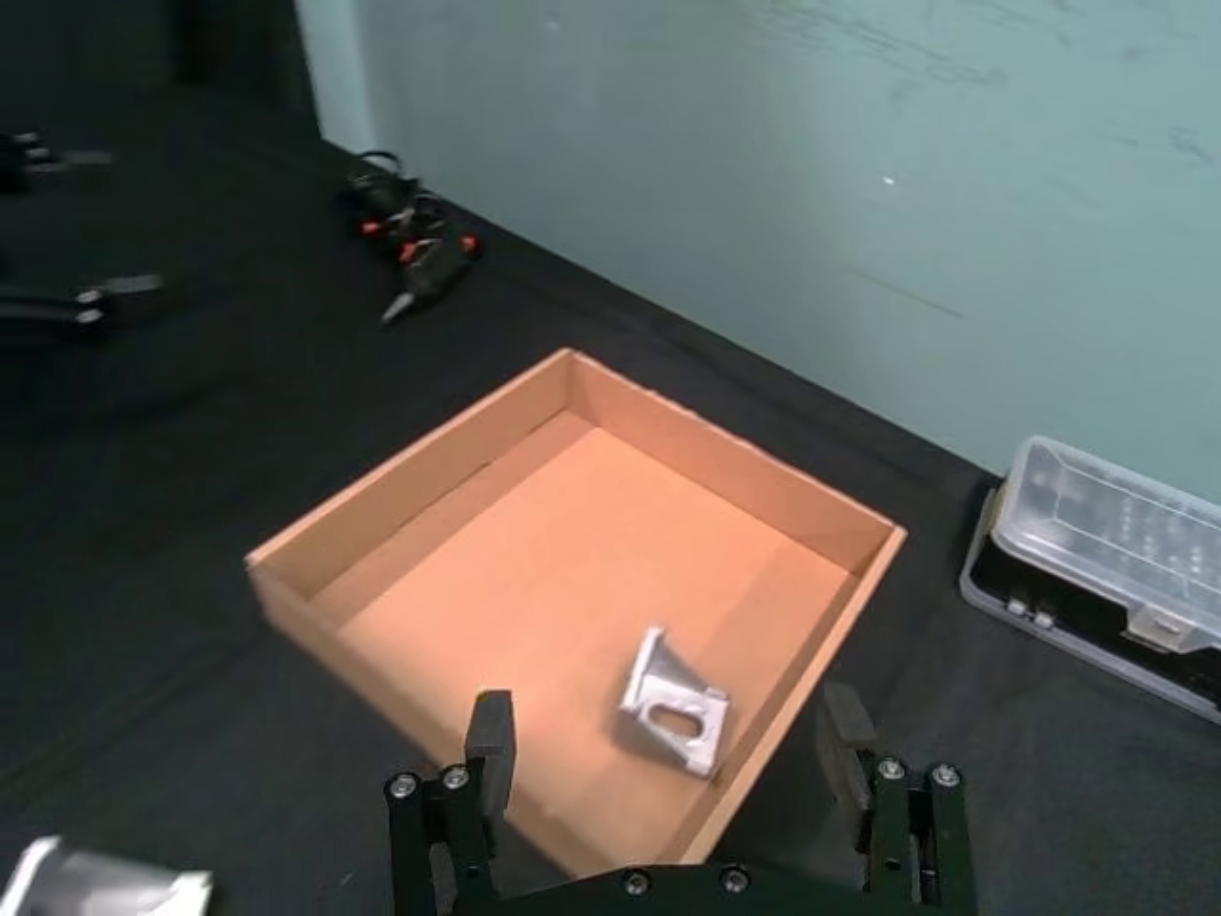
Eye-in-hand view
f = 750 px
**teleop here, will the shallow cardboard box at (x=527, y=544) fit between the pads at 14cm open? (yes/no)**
No.

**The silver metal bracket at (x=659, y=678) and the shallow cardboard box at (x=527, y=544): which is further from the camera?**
the shallow cardboard box

